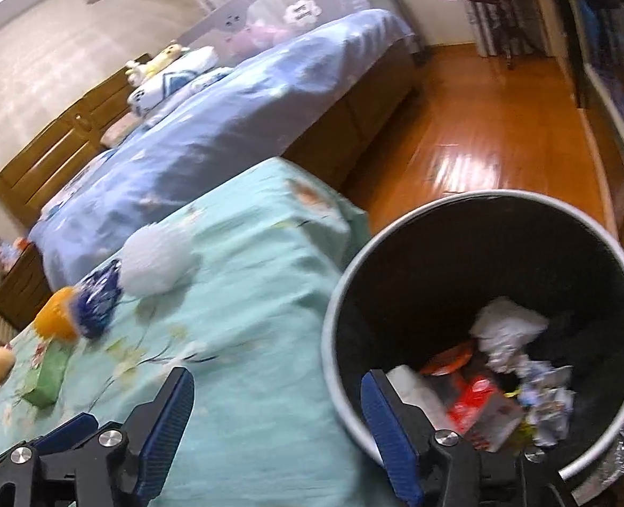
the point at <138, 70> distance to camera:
1.471 metres.
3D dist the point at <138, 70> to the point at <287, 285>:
1.912 metres.
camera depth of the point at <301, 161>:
0.911 metres.
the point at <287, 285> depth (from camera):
0.215 metres.
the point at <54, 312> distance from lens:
0.296 metres.
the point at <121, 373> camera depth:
0.230 metres.
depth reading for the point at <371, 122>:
1.192 metres.
